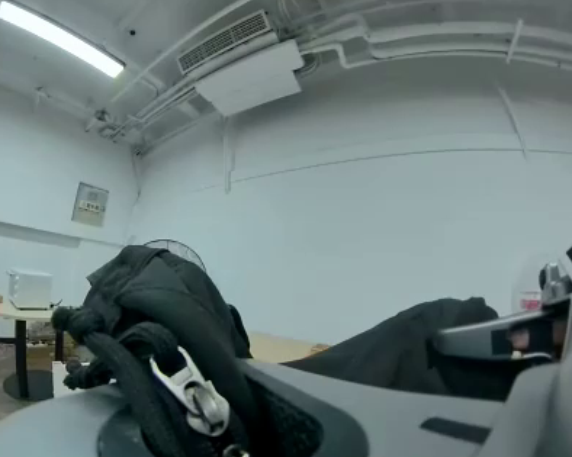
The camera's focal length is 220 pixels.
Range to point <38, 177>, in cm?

Its depth is about 158 centimetres.

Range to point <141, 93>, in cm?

Its depth is about 211 centimetres.

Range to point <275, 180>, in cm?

Its depth is about 208 centimetres.

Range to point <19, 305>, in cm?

Its depth is about 72 centimetres.

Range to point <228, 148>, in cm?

Its depth is about 234 centimetres.

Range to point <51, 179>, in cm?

Its depth is about 174 centimetres.

